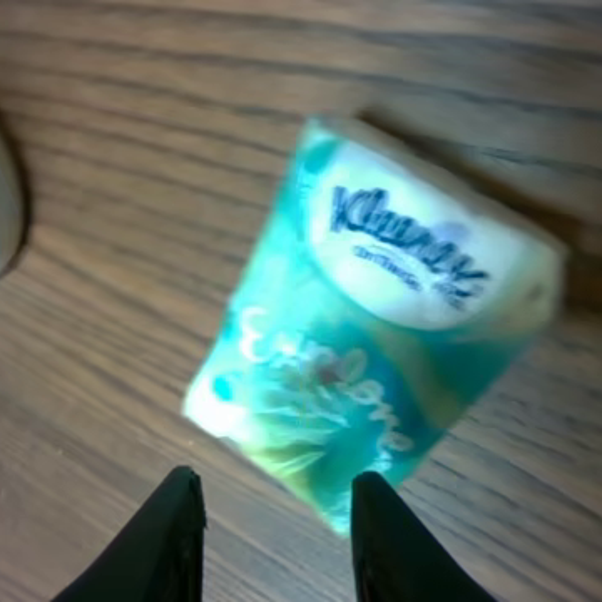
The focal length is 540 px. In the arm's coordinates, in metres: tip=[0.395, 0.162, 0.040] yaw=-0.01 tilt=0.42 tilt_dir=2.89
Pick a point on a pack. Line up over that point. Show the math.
Pack: pixel (372, 318)
Where the gripper would land: (316, 457)
Offset right in the image ≈ 0.009 m
Offset up in the image ≈ 0.029 m
Image right, in the arm's axes = (cos(yaw), sin(yaw)) = (cos(-0.01), sin(-0.01)) = (1.000, -0.010)
Image up, in the arm's axes = (-sin(yaw), cos(yaw)) = (0.010, 1.000)
Move = offset right · image right + offset up · image up = 0.009 · (1.000, -0.010) + 0.029 · (0.010, 1.000) = (0.009, 0.029) m
Target = tip + move = (0.395, 0.162) + (0.009, 0.029) = (0.404, 0.191) m
Distance to move = √(0.009² + 0.029²) = 0.030 m
Already lined up (within 0.02 m)? 0.030 ≥ 0.02, so no
